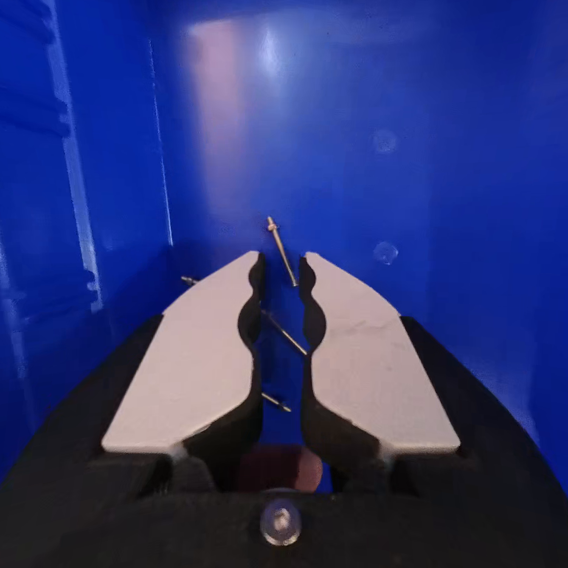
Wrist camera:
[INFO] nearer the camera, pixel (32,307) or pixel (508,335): Pixel (32,307)
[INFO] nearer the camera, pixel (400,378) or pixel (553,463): Pixel (400,378)
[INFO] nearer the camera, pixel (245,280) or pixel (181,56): Pixel (245,280)
